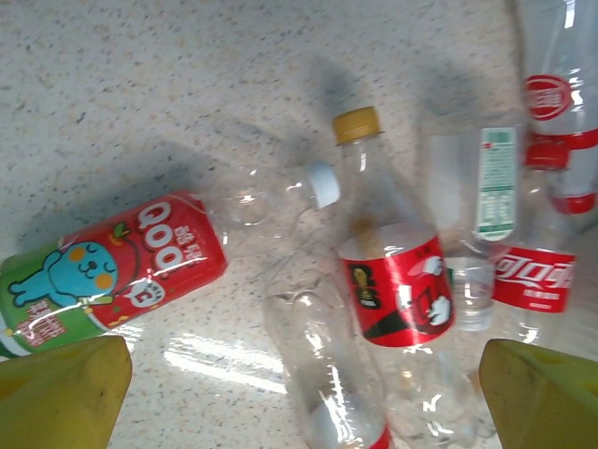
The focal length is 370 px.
distance from fingertips to the white-capped Qoo bottle near (113, 271)? Answer in meters. Answer in JSON. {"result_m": 0.137}
How far does the hand need to go straight ahead to be even with the yellow-capped bottle near (392, 282)? Answer in meters. Answer in JSON. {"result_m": 0.119}
Checking alignment with the yellow-capped bottle near (392, 282): does the arm go left or right? Answer in JSON. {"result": "right"}
